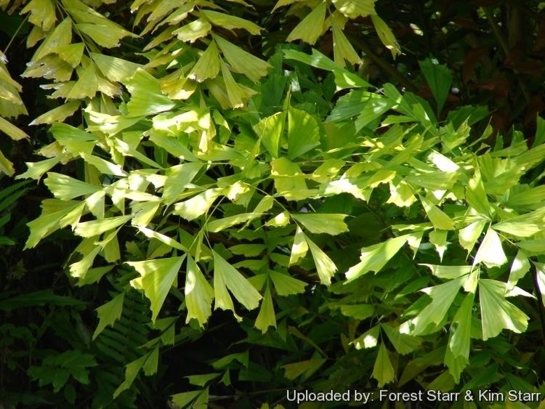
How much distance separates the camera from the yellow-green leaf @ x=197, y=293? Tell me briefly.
Maybe 198 cm.
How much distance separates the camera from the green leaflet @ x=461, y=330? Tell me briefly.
Maybe 194 cm.
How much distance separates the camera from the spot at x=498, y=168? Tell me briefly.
Maybe 203 cm.
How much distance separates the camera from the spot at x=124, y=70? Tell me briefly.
Maybe 227 cm.
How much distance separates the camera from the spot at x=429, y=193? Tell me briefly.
Maybe 200 cm.
